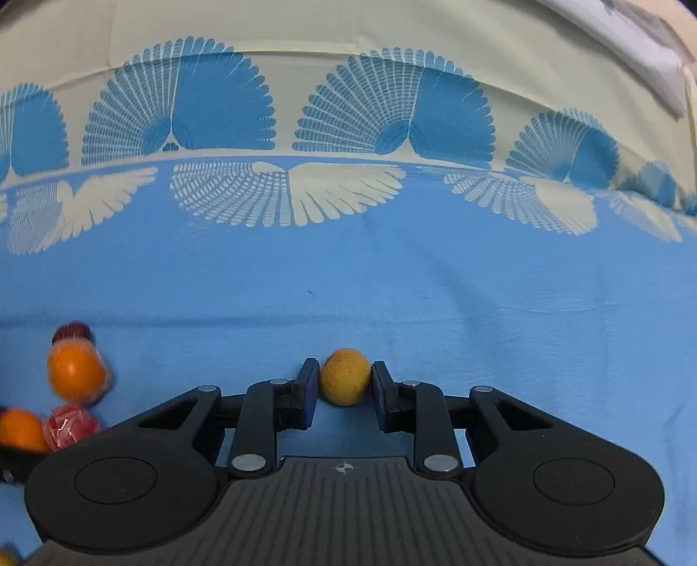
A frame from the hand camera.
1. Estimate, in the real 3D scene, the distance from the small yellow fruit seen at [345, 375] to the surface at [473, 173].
Roughly 34.9 centimeters.
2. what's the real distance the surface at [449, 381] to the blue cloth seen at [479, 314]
Roughly 5.9 centimeters.
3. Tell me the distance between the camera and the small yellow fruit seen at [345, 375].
Roughly 12.9 centimeters.
